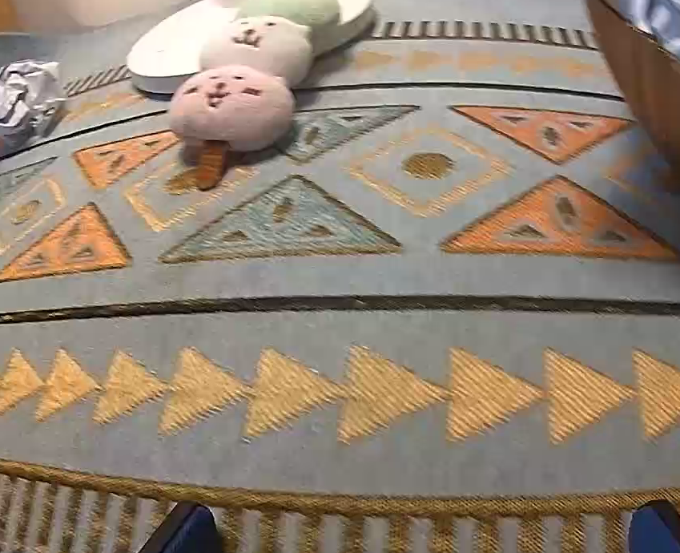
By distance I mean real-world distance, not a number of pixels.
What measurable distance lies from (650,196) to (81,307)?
214mm

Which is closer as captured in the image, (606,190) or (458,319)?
(458,319)

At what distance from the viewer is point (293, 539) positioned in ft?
0.344

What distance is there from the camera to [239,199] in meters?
0.184

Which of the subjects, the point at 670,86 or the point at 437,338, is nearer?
the point at 670,86

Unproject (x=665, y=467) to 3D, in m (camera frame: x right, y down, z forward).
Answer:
(0.081, 0.046, 0.098)

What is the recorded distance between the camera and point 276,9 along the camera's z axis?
0.681 feet

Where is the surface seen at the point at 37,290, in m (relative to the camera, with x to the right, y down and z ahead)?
(-0.126, 0.000, 0.178)

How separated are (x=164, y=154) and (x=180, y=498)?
157 mm

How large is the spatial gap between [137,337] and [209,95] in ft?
0.322

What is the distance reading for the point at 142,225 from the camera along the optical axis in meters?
0.187

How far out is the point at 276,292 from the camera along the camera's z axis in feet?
0.501

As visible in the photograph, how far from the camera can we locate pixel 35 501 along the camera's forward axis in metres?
0.121

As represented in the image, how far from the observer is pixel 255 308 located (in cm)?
15.0

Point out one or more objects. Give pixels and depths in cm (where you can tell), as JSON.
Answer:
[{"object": "plush toy", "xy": [247, 76], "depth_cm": 18.9}, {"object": "crumpled paper ball", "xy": [20, 100]}]

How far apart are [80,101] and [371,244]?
0.257 metres

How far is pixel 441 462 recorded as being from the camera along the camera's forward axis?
0.364 feet

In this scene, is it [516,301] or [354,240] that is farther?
[354,240]
